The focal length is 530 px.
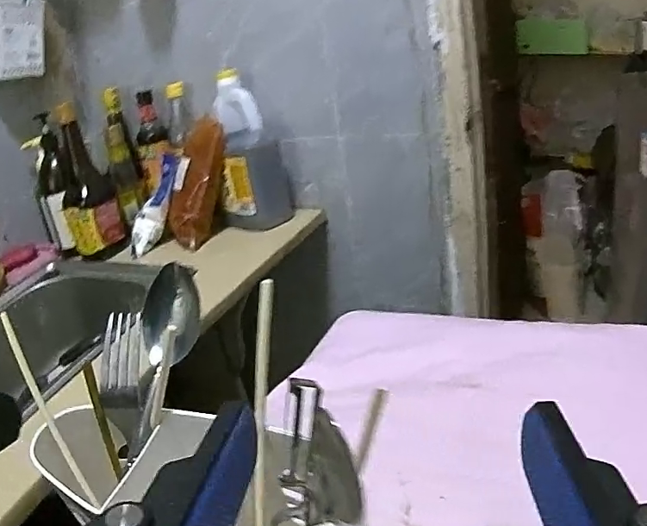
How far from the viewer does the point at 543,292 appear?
1692 mm

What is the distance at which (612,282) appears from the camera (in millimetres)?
1507

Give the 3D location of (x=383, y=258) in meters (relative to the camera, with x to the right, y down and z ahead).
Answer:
(0.100, -0.008, 0.875)

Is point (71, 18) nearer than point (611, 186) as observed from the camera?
Yes

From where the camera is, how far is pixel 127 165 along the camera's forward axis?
89.6 cm

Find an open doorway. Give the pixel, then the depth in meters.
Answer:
(630,58), 1.551 meters

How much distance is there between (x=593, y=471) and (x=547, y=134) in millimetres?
1886

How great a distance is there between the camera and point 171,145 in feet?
3.000

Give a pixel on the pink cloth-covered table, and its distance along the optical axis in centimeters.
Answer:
[595,411], 36.5 centimeters

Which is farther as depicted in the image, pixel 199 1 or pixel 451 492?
pixel 199 1

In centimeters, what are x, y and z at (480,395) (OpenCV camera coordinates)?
(12.4, 10.6, 40.2)

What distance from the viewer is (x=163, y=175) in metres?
0.868

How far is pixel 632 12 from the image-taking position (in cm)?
154.1

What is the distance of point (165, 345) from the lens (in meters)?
0.271

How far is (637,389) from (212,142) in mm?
656

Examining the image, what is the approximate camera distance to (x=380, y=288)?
90.3 cm

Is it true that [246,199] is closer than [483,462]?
No

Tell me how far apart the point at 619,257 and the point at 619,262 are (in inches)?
0.62

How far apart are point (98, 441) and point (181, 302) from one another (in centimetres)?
10.0
